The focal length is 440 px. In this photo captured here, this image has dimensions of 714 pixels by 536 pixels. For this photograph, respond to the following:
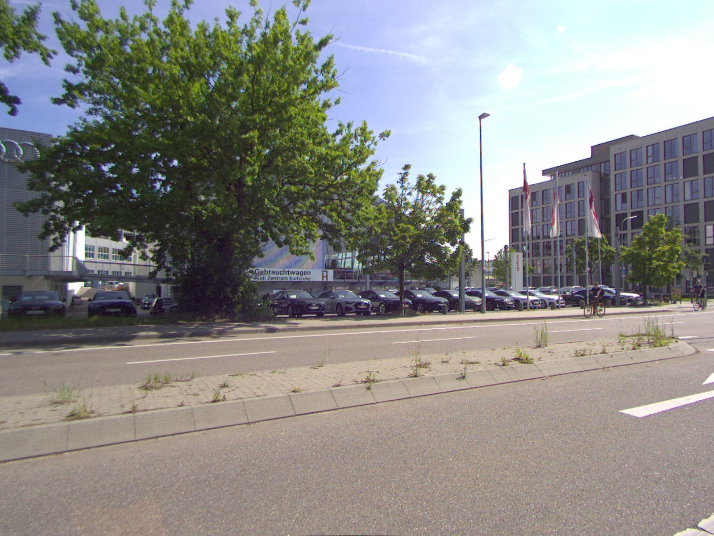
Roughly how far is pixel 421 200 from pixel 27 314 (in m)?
16.8

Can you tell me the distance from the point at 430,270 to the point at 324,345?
13.1m

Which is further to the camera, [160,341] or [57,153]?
[57,153]

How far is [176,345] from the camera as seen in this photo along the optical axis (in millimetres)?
10062

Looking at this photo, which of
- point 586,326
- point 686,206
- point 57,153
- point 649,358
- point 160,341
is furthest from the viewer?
point 686,206

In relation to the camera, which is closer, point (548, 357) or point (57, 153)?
point (548, 357)

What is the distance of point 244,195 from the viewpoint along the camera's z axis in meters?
20.8

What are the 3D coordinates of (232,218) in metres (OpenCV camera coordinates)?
(-4.97, -1.88, 17.50)

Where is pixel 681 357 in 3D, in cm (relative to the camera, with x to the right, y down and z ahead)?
(600, 159, 813)

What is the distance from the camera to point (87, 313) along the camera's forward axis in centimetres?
1597

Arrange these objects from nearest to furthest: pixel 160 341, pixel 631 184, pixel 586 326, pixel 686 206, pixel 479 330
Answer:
pixel 160 341 < pixel 479 330 < pixel 586 326 < pixel 686 206 < pixel 631 184

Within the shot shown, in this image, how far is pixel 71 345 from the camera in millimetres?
10396

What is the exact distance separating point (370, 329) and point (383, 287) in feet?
179

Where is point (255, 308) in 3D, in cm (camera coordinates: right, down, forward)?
(-413, 158, 1791)

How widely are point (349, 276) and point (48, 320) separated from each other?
28.1 metres

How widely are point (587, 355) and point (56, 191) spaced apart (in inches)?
595

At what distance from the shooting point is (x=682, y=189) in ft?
232

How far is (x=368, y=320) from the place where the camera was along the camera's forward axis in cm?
1712

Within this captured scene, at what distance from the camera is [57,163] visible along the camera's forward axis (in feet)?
52.2

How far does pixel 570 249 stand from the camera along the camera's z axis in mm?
49490

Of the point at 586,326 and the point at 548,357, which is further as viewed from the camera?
the point at 586,326

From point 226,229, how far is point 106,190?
478 cm

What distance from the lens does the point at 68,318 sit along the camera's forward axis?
14.7m
